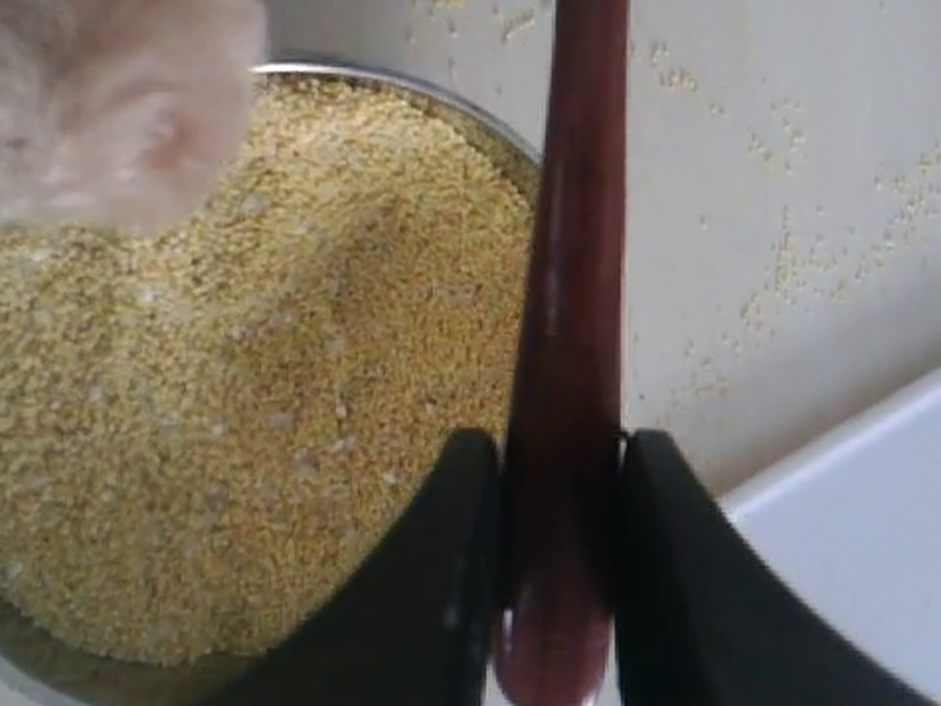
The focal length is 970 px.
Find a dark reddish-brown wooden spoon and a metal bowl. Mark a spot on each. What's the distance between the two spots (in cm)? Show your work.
Dark reddish-brown wooden spoon: pixel (564, 404), depth ~ 10.8 cm
Metal bowl: pixel (125, 699), depth ~ 19.3 cm
Offset in the image plane ~ 11.2 cm
Depth offset = 19.3 - 10.8 = 8.5 cm
Straight-line distance = sqrt(offset in the image plane**2 + depth offset**2) = sqrt(11.2**2 + 8.5**2) = 14.1 cm
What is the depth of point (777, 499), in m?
0.334
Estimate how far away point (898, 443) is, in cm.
35.3
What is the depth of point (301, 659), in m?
0.071
